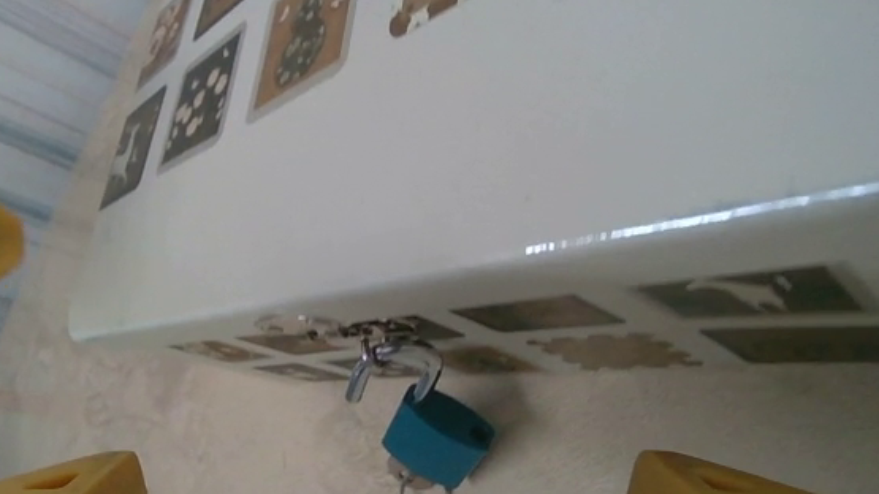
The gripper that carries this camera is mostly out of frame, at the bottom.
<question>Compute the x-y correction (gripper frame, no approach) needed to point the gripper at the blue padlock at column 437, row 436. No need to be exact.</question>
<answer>Right 0.01m and down 0.04m</answer>
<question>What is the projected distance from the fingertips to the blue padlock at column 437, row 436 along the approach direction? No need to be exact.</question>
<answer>Roughly 0.05m</answer>
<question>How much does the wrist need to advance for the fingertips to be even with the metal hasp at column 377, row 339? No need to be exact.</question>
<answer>Roughly 0.05m</answer>
